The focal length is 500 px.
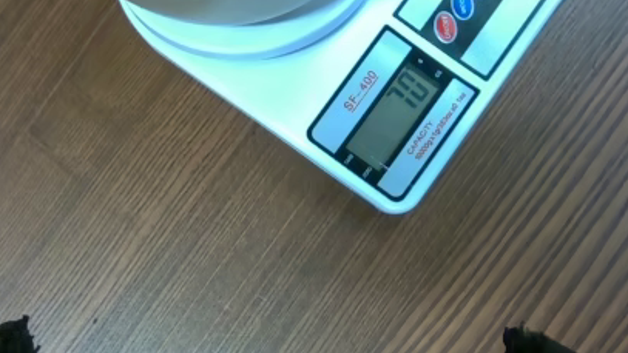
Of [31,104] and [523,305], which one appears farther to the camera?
[31,104]

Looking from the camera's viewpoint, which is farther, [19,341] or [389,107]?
[389,107]

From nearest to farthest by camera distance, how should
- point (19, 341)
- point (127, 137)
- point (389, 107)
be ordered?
point (19, 341), point (389, 107), point (127, 137)

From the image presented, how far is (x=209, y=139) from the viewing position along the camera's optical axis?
0.864 ft

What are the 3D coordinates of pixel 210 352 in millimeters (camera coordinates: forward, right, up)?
(247, -52, -88)

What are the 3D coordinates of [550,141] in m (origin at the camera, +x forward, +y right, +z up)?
(0.256, 0.116, 0.018)

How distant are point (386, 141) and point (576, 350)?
0.433ft

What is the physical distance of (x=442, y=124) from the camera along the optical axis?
242 mm

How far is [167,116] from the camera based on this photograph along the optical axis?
10.49 inches

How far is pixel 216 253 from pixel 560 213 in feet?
0.560

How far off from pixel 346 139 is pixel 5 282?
0.196 metres

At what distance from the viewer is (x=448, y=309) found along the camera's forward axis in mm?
246

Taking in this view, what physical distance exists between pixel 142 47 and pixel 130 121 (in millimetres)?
43

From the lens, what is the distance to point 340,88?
0.789ft

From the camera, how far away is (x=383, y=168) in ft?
0.781

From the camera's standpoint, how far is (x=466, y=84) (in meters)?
0.244

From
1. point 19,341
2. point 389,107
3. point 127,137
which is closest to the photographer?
point 19,341

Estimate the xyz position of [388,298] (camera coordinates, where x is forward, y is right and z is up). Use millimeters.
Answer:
(248, 36, -59)

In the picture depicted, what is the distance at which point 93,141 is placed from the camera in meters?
0.266

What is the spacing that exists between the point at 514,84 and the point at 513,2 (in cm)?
4.0

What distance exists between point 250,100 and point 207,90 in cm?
3.9

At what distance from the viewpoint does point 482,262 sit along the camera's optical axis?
0.248m

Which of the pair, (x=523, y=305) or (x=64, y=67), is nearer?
(x=523, y=305)
